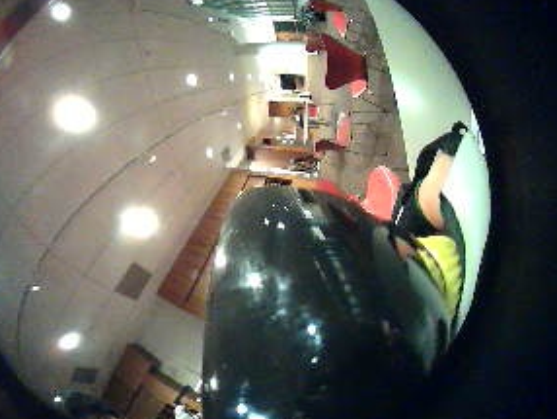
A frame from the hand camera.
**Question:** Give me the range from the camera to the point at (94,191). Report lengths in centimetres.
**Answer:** 82.1 centimetres

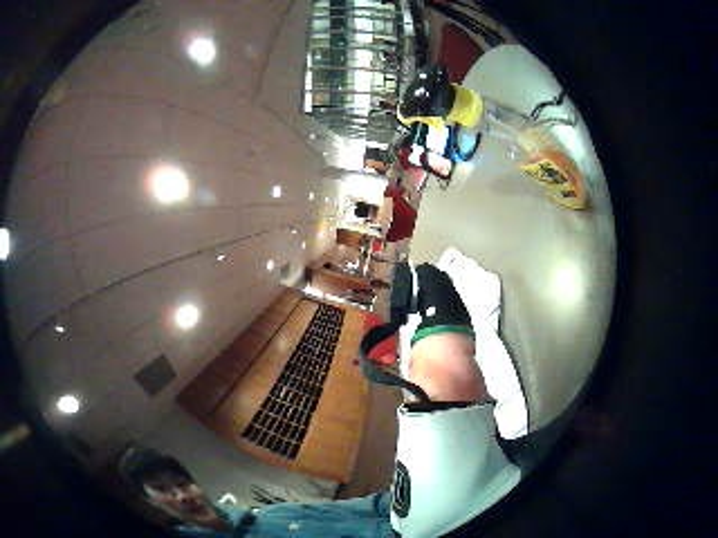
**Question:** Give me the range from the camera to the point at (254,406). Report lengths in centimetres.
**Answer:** 217.2 centimetres

